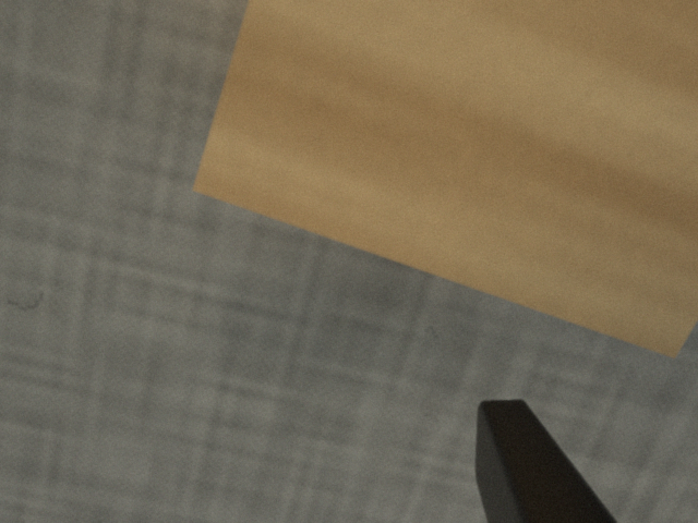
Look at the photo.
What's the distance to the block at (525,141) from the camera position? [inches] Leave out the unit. 2.7
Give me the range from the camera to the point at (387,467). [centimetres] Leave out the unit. 14.4
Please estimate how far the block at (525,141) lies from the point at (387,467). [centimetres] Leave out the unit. 9.2
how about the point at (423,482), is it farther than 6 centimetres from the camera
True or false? true
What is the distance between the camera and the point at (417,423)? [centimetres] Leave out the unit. 14.0
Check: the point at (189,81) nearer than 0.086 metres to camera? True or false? false
